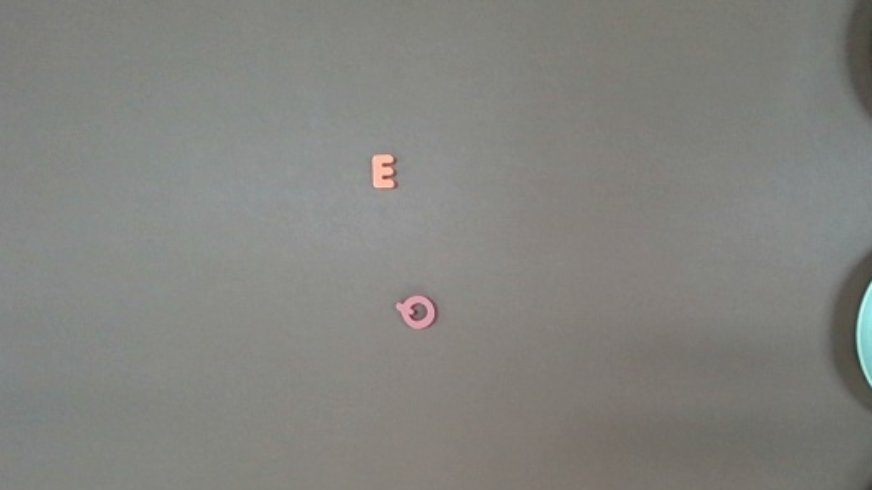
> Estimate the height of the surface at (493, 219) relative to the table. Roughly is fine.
Approximately 0 mm
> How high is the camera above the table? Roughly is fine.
Approximately 631 mm
